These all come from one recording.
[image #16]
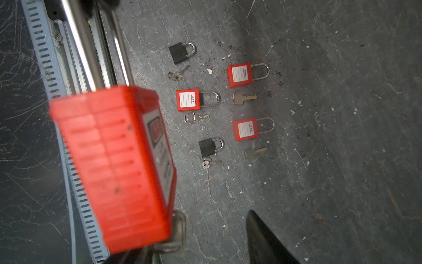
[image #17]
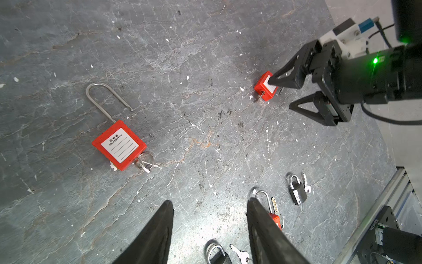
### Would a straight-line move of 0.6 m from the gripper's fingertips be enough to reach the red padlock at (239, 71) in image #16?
yep

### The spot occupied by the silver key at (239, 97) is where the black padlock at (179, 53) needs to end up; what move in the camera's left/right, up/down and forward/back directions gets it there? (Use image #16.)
0.124 m to the right, then 0.078 m down, then 0.017 m forward

